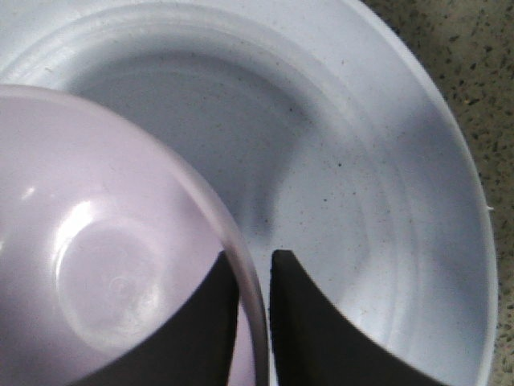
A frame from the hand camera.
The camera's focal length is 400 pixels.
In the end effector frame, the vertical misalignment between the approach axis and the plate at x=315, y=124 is 0.040 m up.
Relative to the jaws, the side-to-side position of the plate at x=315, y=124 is 0.020 m to the right.
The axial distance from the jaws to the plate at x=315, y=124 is 0.033 m.
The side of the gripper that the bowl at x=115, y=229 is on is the left.
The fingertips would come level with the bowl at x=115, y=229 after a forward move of 0.032 m.
